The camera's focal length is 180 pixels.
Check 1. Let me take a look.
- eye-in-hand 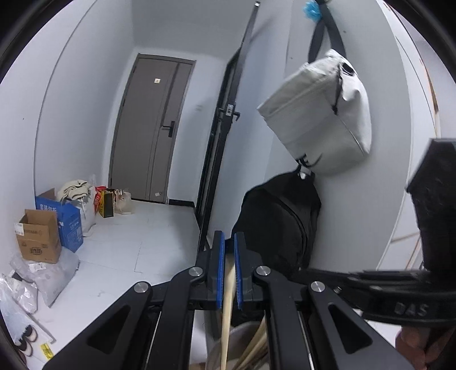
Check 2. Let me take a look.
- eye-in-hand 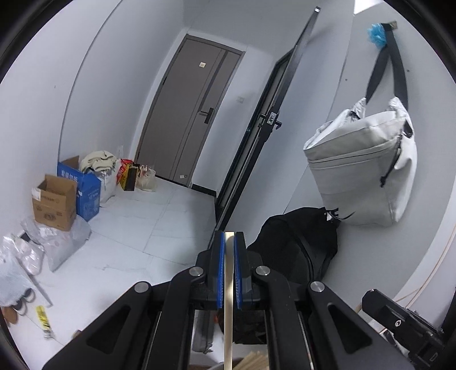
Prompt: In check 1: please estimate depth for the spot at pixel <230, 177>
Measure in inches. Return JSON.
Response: {"estimate_in": 43.4}

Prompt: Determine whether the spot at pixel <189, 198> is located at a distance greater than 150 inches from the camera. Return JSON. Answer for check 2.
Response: {"estimate": false}

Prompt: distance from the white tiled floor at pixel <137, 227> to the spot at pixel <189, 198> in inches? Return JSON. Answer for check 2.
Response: {"estimate_in": 35.9}

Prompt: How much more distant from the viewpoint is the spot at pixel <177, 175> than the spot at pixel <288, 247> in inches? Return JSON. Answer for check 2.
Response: {"estimate_in": 77.2}

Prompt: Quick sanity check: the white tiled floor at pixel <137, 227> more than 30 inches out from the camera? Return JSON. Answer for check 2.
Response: {"estimate": true}

